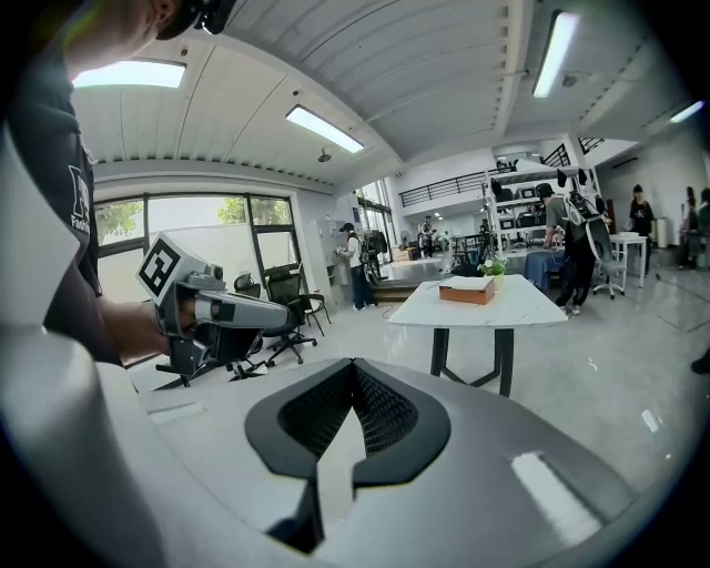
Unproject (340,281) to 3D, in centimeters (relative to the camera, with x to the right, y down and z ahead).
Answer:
(-34.0, 6.8, 338.6)

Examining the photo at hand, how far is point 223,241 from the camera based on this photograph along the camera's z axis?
2.30 m

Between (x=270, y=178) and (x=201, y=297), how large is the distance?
333.2 cm

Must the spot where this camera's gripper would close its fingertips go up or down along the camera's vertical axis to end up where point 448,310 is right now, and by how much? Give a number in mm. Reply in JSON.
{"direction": "down", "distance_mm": 91}

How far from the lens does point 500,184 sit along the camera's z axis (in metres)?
2.10

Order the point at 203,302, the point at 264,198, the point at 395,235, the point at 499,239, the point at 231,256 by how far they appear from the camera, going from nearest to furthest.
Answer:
1. the point at 203,302
2. the point at 499,239
3. the point at 231,256
4. the point at 264,198
5. the point at 395,235

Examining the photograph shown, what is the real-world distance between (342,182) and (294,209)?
4.709 feet

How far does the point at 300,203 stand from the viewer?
10.684 ft

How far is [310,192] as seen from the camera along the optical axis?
11.445ft

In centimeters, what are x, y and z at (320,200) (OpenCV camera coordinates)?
(-87.6, -185.6, 375.1)

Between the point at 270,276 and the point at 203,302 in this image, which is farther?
the point at 270,276

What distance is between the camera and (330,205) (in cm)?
401.3

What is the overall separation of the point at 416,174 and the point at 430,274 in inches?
186.56

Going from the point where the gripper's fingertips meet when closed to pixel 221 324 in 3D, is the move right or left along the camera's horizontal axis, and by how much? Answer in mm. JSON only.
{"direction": "left", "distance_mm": 143}

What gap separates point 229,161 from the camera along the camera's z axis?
189.2 centimetres

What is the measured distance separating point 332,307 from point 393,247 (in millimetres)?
3835

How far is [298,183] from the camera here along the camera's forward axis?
3.10 metres

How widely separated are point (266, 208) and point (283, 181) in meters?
0.61

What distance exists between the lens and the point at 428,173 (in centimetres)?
587.7

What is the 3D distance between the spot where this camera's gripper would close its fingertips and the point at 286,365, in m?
2.05

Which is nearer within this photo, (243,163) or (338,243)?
(243,163)

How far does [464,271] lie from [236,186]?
406.8 centimetres

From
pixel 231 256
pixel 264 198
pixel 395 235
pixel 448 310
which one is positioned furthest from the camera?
pixel 395 235

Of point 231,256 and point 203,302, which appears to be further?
point 231,256

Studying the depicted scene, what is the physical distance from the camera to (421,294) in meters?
0.99

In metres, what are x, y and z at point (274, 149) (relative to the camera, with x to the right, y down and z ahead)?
(-1.244, -1.950, 2.023)

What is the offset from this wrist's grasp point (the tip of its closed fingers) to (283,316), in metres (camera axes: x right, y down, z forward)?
(-0.078, -0.008, 0.077)
